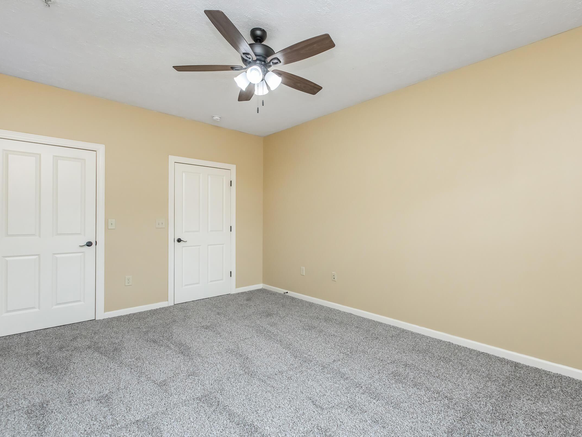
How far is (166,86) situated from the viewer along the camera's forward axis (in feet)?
10.4

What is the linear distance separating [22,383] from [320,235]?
3.24 m

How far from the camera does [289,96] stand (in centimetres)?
341

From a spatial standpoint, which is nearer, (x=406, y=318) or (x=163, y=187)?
(x=406, y=318)

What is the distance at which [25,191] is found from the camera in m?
3.10

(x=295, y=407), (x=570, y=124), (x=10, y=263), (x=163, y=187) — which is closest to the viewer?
(x=295, y=407)

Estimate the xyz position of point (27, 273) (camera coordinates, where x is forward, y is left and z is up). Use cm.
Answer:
(312, 276, -58)

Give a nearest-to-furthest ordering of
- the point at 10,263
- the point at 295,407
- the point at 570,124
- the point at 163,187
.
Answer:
the point at 295,407 → the point at 570,124 → the point at 10,263 → the point at 163,187

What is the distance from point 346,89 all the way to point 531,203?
2.07m

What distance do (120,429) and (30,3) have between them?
9.08ft

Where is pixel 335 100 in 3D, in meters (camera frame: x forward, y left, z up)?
(3.56, -0.55, 1.43)

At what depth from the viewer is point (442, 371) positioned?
2296 millimetres

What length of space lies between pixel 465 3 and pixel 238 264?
13.5 ft

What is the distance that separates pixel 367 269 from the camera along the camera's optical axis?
3.56 m

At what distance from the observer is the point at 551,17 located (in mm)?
2068

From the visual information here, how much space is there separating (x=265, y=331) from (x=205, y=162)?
8.60 feet

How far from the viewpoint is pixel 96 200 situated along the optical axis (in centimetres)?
350

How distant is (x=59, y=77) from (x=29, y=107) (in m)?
0.48

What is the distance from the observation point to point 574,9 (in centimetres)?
200

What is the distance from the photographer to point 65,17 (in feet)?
7.01

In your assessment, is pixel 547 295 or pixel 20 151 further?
pixel 20 151

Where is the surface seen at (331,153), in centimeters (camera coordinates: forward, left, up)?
(400, -56, 89)

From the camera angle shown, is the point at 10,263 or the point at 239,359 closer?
the point at 239,359
